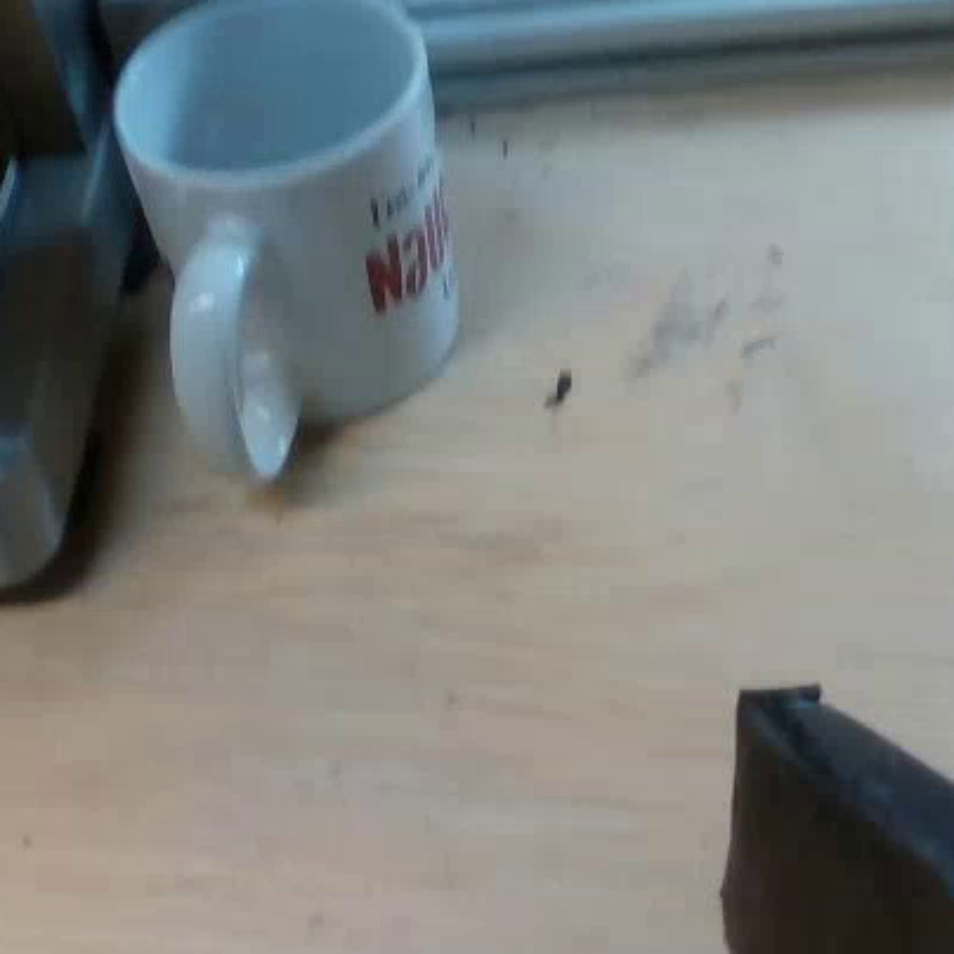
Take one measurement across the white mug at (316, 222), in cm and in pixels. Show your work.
Physical size ~ 7.5 cm
Opposite edges: (167, 256), (443, 194)
Size in pixels = sqrt((443 - 167)**2 + (256 - 194)**2) = 283 px
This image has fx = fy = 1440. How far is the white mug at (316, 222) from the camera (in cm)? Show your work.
Depth = focal length * physical size / size in pixels = 1440 * 7.5 / 283 = 38.2 cm
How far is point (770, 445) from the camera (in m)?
0.382
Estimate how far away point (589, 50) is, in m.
0.470
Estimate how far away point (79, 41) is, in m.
0.426
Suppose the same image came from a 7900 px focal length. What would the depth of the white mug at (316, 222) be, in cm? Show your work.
Depth = focal length * physical size / size in pixels = 7900 * 7.5 / 283 = 209.4 cm
